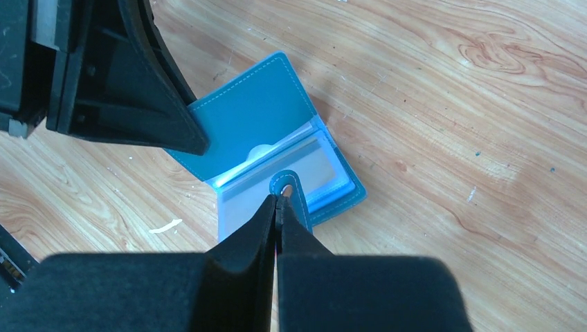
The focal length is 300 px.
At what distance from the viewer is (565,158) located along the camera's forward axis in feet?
0.648

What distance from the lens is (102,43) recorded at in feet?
0.469

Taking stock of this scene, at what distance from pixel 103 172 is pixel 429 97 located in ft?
0.962

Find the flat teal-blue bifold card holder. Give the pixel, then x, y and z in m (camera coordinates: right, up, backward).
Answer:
(249,111), at (-0.027, 0.036, -0.199)

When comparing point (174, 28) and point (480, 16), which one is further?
point (174, 28)

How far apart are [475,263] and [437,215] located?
40 mm

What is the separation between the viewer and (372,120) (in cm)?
22.8

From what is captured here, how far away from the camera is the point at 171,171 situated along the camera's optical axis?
0.264 m

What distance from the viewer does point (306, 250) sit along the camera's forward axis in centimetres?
8.1

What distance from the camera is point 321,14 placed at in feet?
0.804

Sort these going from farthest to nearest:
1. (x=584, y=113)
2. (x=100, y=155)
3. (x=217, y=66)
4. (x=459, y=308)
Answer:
(x=100, y=155) → (x=217, y=66) → (x=584, y=113) → (x=459, y=308)

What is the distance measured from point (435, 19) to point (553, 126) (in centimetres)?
11.1

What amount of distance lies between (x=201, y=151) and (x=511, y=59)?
22.9 cm

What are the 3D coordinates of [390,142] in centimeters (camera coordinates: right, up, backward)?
(7.5, 1.6, -22.4)

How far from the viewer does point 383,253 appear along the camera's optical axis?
21.8cm

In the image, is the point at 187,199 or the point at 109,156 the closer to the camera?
the point at 187,199

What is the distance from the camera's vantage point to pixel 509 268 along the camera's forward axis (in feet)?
0.653

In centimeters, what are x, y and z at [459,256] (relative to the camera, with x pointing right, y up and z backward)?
(11.8, -6.4, -20.7)
